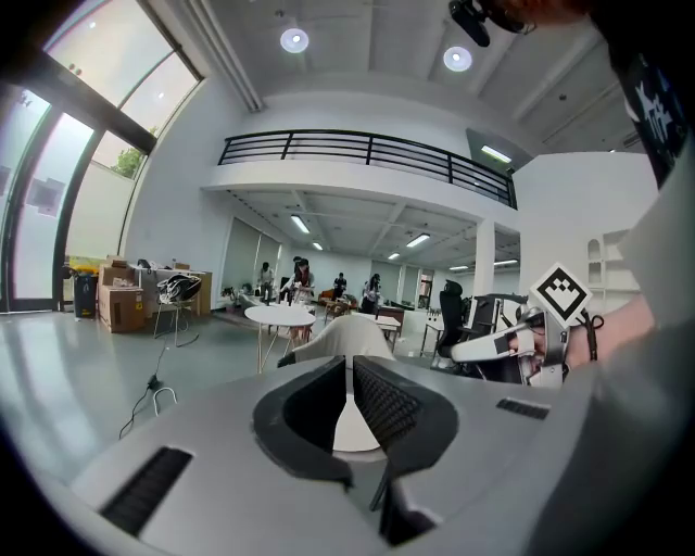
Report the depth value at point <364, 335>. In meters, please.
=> Approximately 0.791 m.
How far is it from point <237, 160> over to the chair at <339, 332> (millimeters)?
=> Approximately 3896 mm.
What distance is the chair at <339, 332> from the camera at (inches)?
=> Somewhere near 31.6 in.
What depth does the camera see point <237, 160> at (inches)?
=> Roughly 101.0 in from the viewpoint.
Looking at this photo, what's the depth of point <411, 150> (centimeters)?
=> 242.2 cm.
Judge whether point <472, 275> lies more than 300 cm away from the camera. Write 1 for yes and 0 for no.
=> 1
